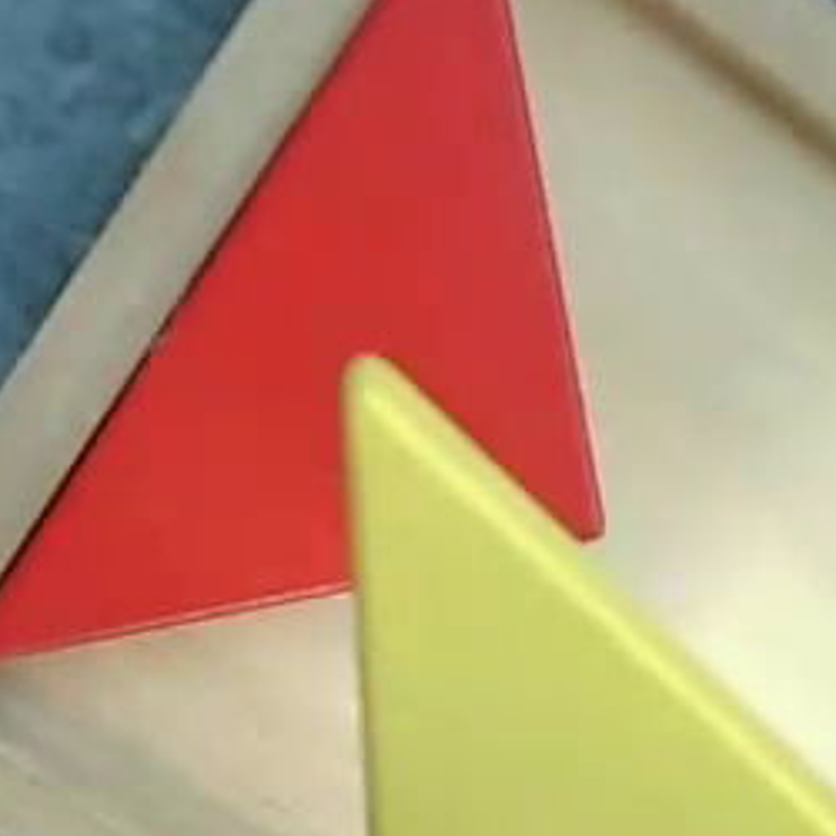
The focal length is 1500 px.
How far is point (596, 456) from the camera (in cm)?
16.6
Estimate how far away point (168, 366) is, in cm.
15.1
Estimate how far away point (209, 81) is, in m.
0.149
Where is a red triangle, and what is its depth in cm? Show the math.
Pixel: (396, 239)
Endpoints: (215, 254), (597, 500)
Span in the image = sqrt((597 - 215)^2 + (500 - 254)^2) = 454 px
Physical span ≈ 4.6 cm
Distance from the camera = focal length * physical span / span in the image = 1500 * 4.6 / 454 = 15.2 cm
